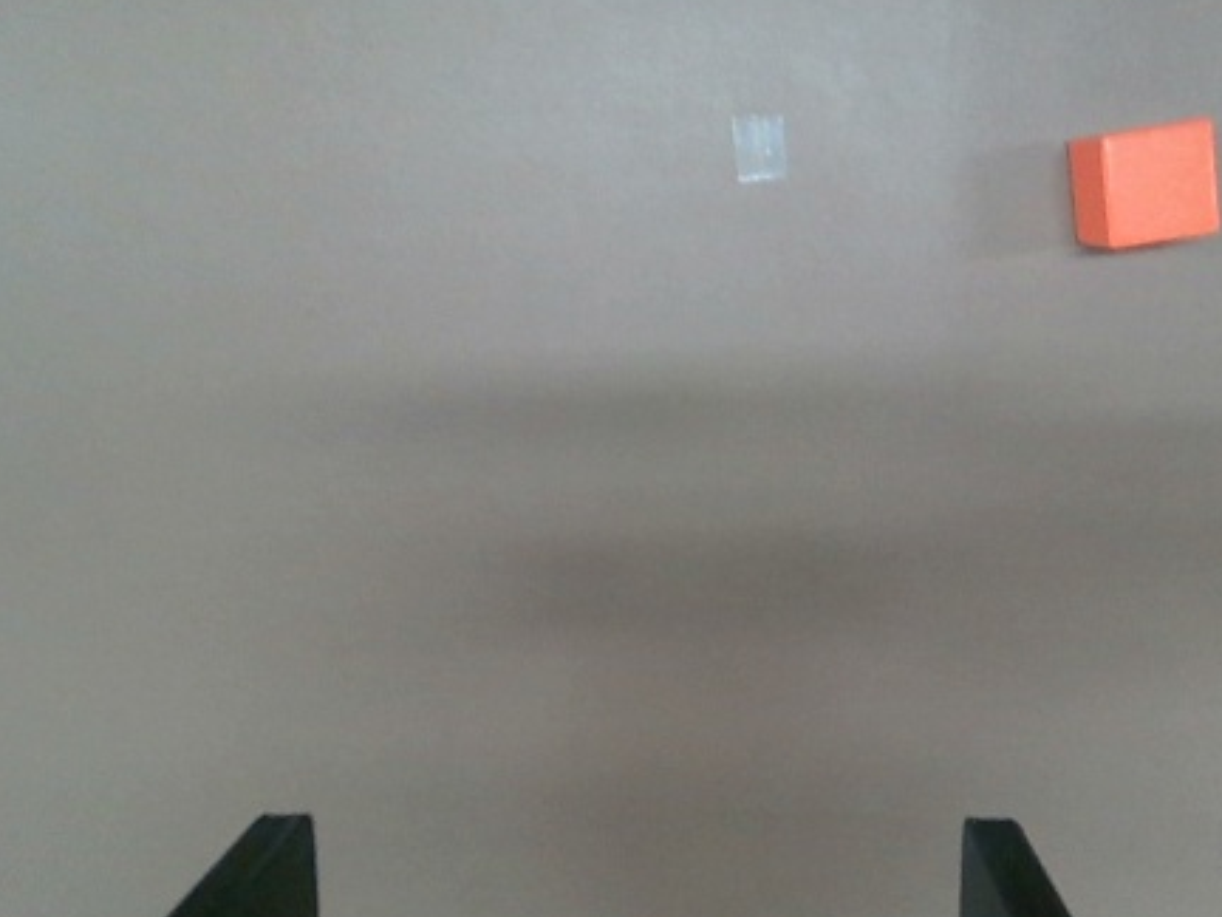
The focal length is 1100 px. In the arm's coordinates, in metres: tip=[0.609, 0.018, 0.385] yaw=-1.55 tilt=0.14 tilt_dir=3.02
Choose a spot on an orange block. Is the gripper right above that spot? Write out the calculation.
Orange block: pixel (1144, 182)
Going straight down, the gripper lands at: (704, 378)
Offset right in the image ~ 0.197 m
Offset up in the image ~ 0.092 m
Image right, in the arm's axes = (cos(yaw), sin(yaw)) = (cos(-1.55), sin(-1.55)) = (0.021, -1.000)
Image up, in the arm's axes = (-sin(yaw), cos(yaw)) = (1.000, 0.021)
Move = offset right * image right + offset up * image up = 0.197 * (0.021, -1.000) + 0.092 * (1.000, 0.021) = (0.096, -0.195) m
Goal = tip + move = (0.609, 0.018) + (0.096, -0.195) = (0.705, -0.177) m
Length of the move = sqrt(0.096**2 + (-0.195)**2) = 0.217 m
Lined up (within 0.02 m)? 0.217 >= 0.02, so no
